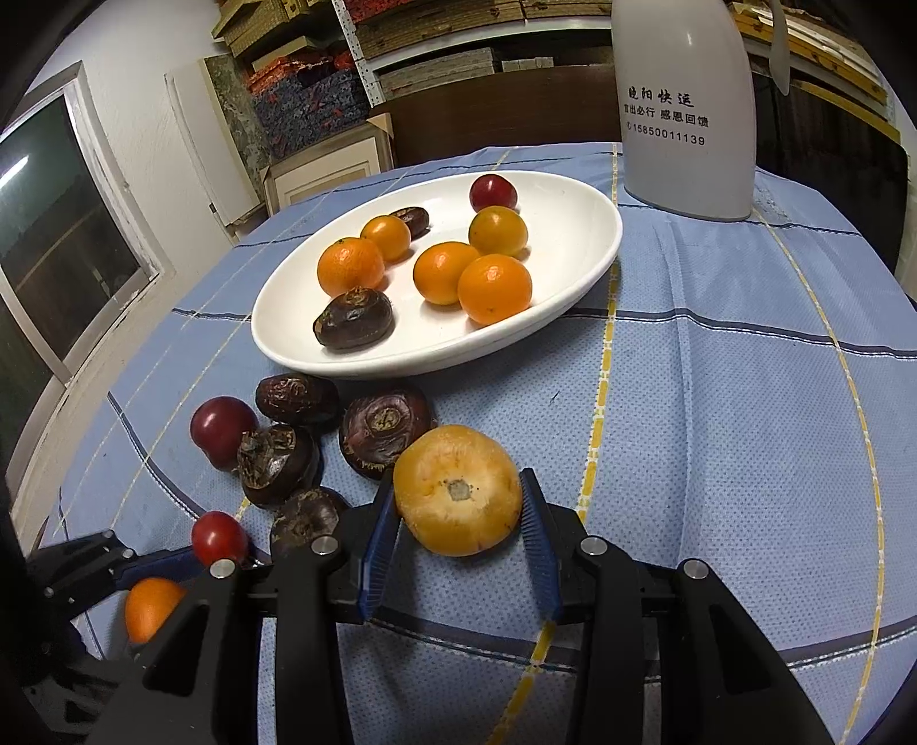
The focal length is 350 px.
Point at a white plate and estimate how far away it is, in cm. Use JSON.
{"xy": [574, 223], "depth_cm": 21.8}
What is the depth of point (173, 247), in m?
0.919
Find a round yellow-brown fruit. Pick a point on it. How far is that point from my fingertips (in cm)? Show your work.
Where the fingertips would meet: pixel (464, 487), depth ≈ 12.9 cm
Round yellow-brown fruit: pixel (457, 482), depth ≈ 10.2 cm
Ahead = object depth - fingertip depth = 10.2 - 12.9 = -2.7 cm
Right of the fingertips ≈ -0.2 cm
Down from the fingertips ≈ -0.9 cm
Total distance = √(ahead² + right² + down²) = √((-2.7)² + (-0.2)² + (-0.9)²) = 2.9 cm
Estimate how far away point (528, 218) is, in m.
0.251
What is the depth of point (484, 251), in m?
0.203
